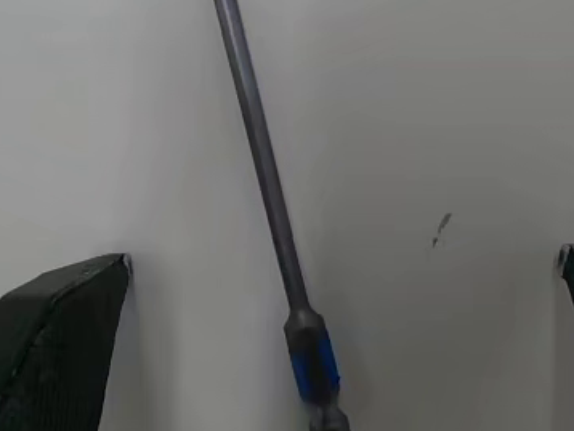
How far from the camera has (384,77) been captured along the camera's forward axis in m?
0.098

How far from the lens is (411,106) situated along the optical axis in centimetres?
9.9

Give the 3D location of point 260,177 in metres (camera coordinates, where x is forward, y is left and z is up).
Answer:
(0.100, 0.004, 0.006)

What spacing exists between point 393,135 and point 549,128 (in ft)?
0.082

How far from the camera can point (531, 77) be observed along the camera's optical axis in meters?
0.099

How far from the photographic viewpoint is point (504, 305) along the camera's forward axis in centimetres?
10.3

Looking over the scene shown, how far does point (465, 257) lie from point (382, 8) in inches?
1.63

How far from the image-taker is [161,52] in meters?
0.098

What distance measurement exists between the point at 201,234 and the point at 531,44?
60 millimetres

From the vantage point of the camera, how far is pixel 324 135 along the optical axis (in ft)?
0.326

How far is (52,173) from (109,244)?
15 millimetres

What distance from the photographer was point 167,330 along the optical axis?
0.342 ft

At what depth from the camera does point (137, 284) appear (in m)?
0.104

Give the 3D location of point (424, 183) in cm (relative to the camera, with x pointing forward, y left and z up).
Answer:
(10.1, -2.2, 0.5)

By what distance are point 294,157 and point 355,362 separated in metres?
0.035

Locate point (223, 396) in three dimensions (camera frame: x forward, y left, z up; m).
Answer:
(0.105, 0.010, -0.030)

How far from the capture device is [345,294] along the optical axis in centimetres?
10.3
